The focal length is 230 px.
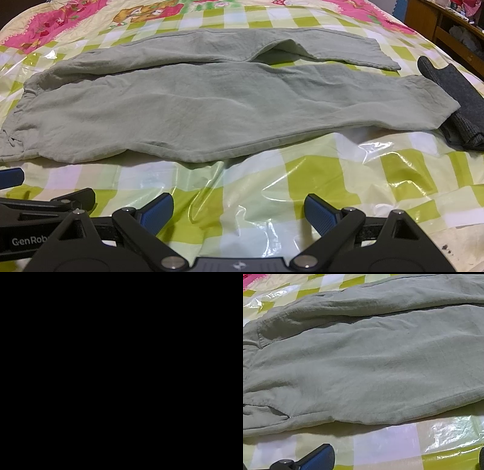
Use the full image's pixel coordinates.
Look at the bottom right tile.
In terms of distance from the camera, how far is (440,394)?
19.3 centimetres

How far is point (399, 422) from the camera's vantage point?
19.3cm

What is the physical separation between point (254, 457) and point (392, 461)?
142 millimetres

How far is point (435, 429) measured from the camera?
180 millimetres

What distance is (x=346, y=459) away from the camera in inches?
7.16

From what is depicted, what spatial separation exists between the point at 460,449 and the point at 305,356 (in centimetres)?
22.0

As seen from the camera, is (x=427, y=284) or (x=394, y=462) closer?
(x=394, y=462)

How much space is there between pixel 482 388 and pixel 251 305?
21.97 inches

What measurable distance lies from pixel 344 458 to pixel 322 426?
4.1 cm

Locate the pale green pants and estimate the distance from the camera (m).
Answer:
(406, 351), 0.252 m

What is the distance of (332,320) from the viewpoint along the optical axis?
1.111 ft

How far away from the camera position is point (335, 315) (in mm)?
331

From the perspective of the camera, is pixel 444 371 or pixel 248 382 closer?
pixel 444 371

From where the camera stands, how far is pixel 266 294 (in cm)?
56.1

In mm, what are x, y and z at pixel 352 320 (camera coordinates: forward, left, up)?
(329, 17, 75)

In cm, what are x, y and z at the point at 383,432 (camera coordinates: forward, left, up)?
(19.2, -1.6, -5.1)

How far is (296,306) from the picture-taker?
1.100 feet

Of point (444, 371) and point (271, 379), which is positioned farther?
point (271, 379)
